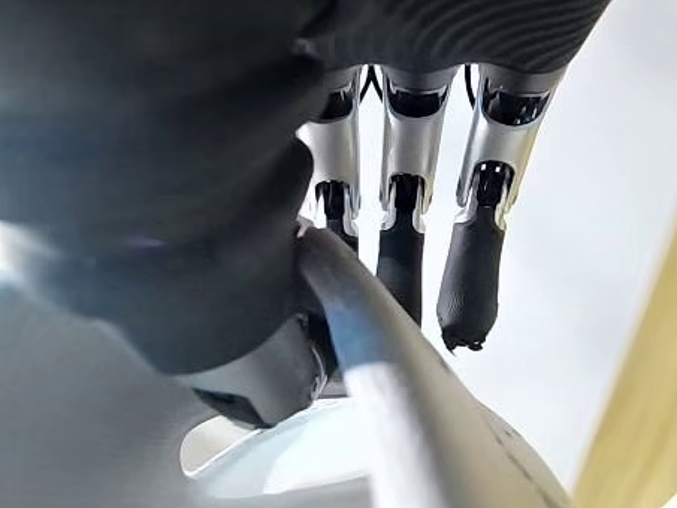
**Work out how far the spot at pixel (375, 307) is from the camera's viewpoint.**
Its depth is about 7.3 cm.

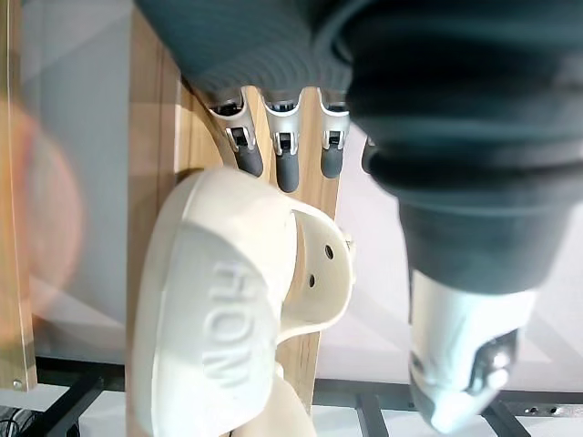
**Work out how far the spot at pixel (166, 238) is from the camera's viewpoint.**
Its depth is about 6.5 cm.

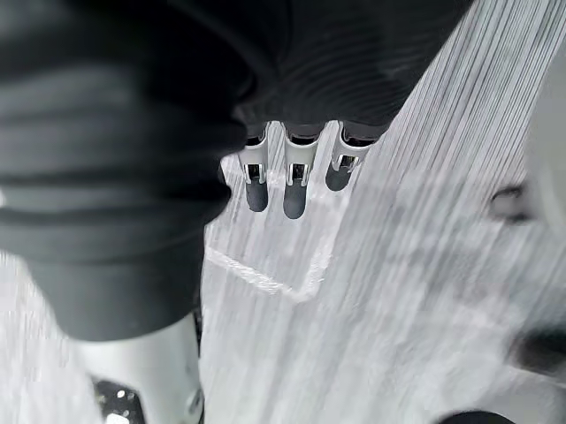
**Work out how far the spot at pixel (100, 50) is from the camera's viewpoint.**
Its depth is about 3.6 cm.

